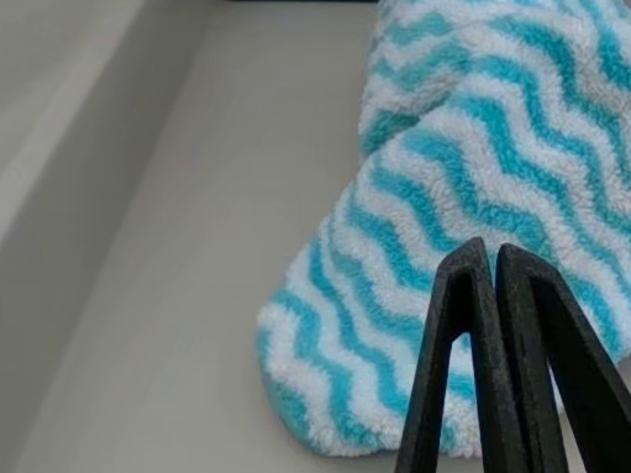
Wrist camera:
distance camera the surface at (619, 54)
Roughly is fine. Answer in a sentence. I'd estimate 24 centimetres.
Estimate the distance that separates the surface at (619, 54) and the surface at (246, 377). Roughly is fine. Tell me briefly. Somewhere around 17 centimetres.
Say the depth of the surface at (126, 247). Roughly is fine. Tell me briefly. About 35 centimetres from the camera.
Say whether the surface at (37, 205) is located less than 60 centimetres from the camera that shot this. yep
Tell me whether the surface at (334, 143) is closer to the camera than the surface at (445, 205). nope
